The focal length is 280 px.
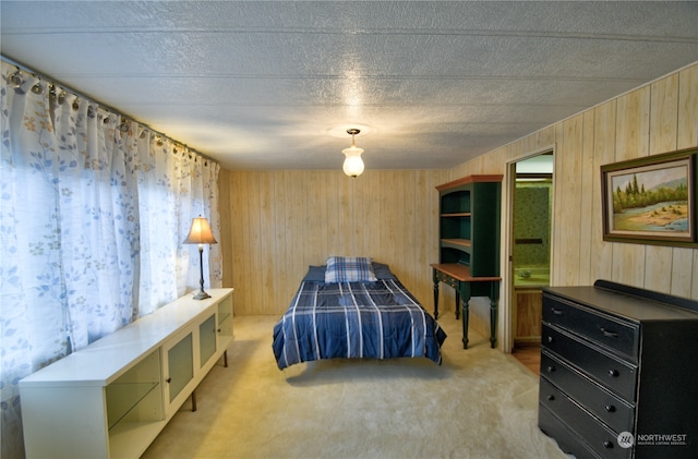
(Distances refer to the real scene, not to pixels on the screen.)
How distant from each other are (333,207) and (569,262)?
296 centimetres

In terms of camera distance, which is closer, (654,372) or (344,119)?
(654,372)

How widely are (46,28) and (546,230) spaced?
5.06 m

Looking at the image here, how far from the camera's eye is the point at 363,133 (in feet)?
8.21

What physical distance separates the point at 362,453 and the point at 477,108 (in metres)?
2.36

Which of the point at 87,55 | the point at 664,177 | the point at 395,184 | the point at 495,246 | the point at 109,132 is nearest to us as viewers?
the point at 87,55

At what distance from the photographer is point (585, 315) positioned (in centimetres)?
158

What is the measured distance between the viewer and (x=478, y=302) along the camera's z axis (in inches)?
145

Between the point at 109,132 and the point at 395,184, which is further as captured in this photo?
the point at 395,184

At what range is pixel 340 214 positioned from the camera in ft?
14.3

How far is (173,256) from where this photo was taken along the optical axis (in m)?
2.64

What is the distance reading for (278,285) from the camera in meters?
4.37

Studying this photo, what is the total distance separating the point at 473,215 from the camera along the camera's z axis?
317 cm

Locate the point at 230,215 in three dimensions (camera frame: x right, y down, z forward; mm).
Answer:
(-1796, -215, 4305)

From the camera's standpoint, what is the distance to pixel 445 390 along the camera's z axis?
2.37 m

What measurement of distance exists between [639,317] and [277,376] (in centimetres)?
257

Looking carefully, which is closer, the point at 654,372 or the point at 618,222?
the point at 654,372

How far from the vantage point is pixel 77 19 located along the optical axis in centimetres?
108

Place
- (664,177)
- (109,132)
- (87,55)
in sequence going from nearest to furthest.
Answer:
(87,55)
(664,177)
(109,132)

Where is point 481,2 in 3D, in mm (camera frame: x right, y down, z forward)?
(469, -803, 1004)

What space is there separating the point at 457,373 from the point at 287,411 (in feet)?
5.12

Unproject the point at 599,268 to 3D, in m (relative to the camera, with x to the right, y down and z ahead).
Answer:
(1.74, 0.27, 1.97)

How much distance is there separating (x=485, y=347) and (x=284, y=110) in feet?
10.4
